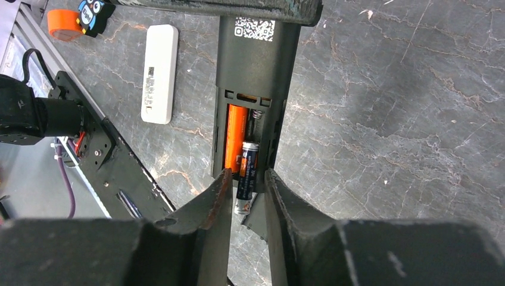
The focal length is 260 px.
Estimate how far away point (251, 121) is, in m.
0.14
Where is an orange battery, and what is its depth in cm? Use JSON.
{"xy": [237, 112], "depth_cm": 13.7}
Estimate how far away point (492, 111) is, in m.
0.21
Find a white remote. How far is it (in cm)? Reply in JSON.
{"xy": [162, 40], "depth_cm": 33.8}
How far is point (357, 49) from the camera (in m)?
0.25
